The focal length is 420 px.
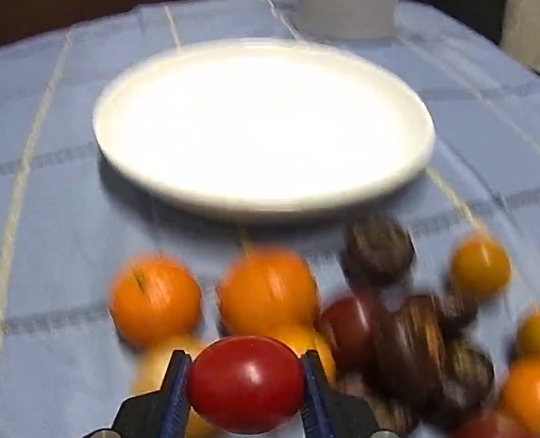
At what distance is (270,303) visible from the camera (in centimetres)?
17.4

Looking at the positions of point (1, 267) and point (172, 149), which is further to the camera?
point (172, 149)

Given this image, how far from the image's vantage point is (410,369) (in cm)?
14.3

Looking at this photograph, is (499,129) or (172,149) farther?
(499,129)

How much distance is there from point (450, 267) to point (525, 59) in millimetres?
1670

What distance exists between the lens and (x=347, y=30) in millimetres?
494

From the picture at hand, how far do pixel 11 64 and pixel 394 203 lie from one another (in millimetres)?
546

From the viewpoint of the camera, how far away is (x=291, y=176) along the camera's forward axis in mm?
281

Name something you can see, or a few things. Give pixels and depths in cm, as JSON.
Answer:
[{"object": "white plate", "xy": [411, 154], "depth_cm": 27.3}, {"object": "red tomato", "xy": [246, 384], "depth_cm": 9.8}]

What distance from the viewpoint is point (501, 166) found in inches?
12.41

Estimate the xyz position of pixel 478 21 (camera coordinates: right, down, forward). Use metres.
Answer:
(0.835, -0.807, 1.388)

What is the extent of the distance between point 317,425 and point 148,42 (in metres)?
0.527

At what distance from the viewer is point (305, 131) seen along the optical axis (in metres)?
0.323

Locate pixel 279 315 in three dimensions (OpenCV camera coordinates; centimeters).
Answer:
(0.4, 4.1, 17.3)

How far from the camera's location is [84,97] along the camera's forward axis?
38.8 cm

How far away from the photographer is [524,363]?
163 millimetres

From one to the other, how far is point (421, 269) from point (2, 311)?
0.248 metres

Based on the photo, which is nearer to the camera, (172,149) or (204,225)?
(204,225)
